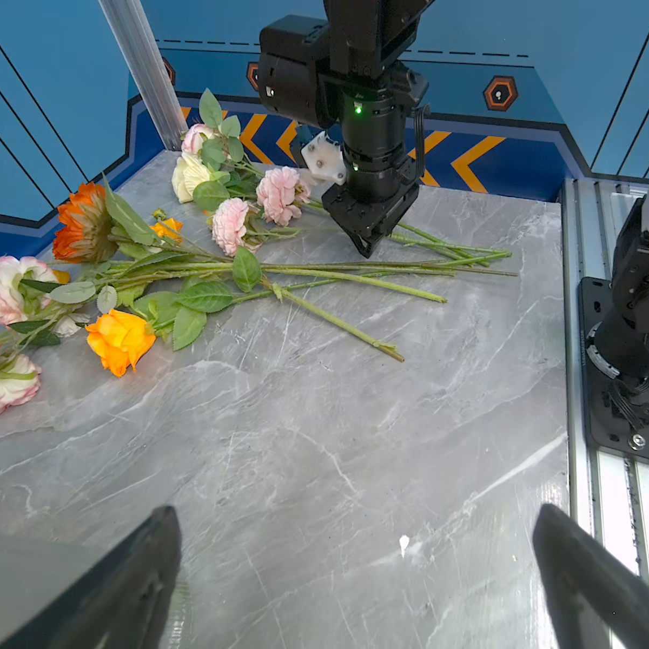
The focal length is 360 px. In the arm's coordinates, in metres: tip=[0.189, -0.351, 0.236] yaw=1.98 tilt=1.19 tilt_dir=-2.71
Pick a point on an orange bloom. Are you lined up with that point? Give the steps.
Orange bloom: pixel (120, 339)
Where the gripper would land, going straight down: (373, 612)
Offset right in the image ≈ -0.253 m
Offset up in the image ≈ 0.212 m
Image right, in the arm's axes = (cos(yaw), sin(yaw)) = (cos(1.98), sin(1.98)) = (-0.398, 0.917)
Image up, in the arm's axes = (-sin(yaw), cos(yaw)) = (-0.917, -0.398)
Move = offset right × image right + offset up × image up = -0.253 × (-0.398, 0.917) + 0.212 × (-0.917, -0.398) = (-0.094, -0.316) m
Goal = tip + move = (0.189, -0.351) + (-0.094, -0.316) = (0.095, -0.667) m
Distance to move = √((-0.094)² + (-0.316)²) = 0.330 m
Lined up (within 0.02 m)? 0.330 ≥ 0.02, so no
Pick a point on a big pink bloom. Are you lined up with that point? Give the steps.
Big pink bloom: pixel (12, 386)
Where the gripper would land, going straight down: (373, 612)
Offset right in the image ≈ -0.359 m
Offset up in the image ≈ 0.174 m
Image right, in the arm's axes = (cos(yaw), sin(yaw)) = (cos(1.98), sin(1.98)) = (-0.398, 0.917)
Image up, in the arm's axes = (-sin(yaw), cos(yaw)) = (-0.917, -0.398)
Move = offset right × image right + offset up × image up = -0.359 × (-0.398, 0.917) + 0.174 × (-0.917, -0.398) = (-0.017, -0.398) m
Goal = tip + move = (0.189, -0.351) + (-0.017, -0.398) = (0.172, -0.749) m
Distance to move = √((-0.017)² + (-0.398)²) = 0.398 m
Lined up (within 0.02 m)? 0.398 ≥ 0.02, so no
